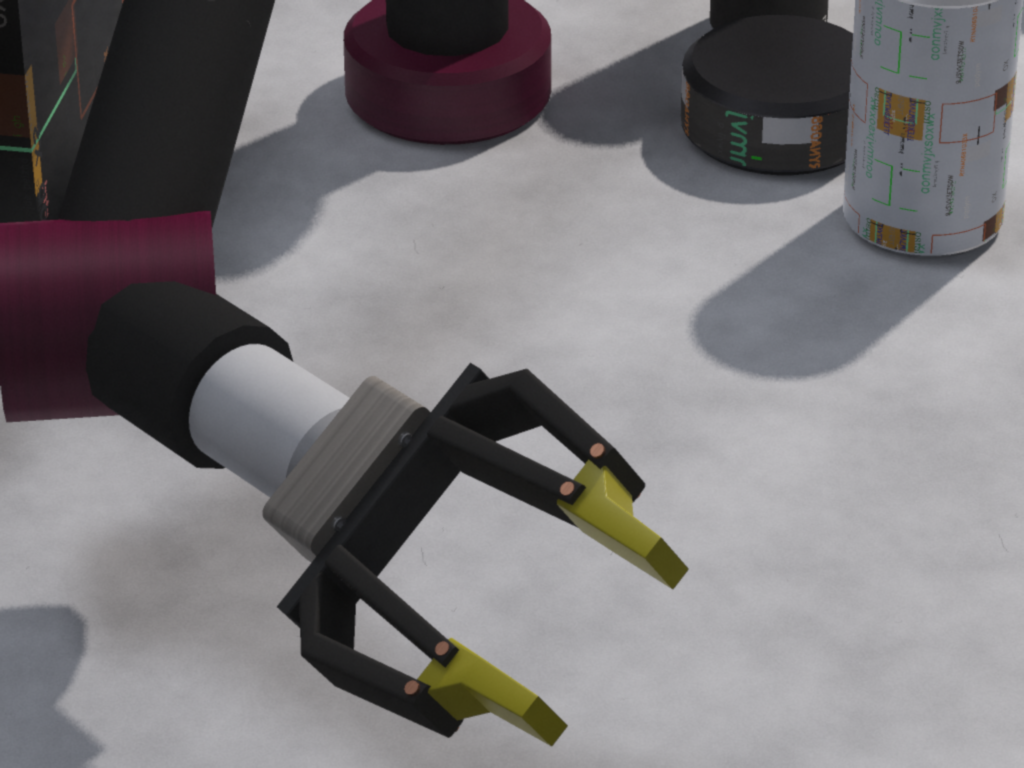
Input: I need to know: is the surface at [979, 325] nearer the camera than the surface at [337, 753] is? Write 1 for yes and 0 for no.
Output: 0
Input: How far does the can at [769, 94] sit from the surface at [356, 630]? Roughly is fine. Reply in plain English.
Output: Straight-line distance, the surface at [356, 630] to the can at [769, 94]: 0.4 metres.
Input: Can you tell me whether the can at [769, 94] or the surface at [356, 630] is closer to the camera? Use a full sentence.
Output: Comparing how far the can at [769, 94] and the surface at [356, 630] are from the camera, the nearer is the surface at [356, 630].
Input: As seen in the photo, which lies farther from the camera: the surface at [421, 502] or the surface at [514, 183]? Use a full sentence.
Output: Of the surface at [421, 502] and the surface at [514, 183], the one with the larger depth is the surface at [514, 183].
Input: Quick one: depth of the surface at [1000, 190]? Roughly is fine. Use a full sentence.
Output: The camera sees the surface at [1000, 190] at a depth of 1.4 metres.
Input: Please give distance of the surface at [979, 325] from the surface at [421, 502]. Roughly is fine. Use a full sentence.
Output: Going straight from the surface at [979, 325] to the surface at [421, 502] covers 0.4 metres.
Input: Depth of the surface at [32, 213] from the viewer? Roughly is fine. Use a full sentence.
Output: The surface at [32, 213] is at a depth of 1.4 metres.
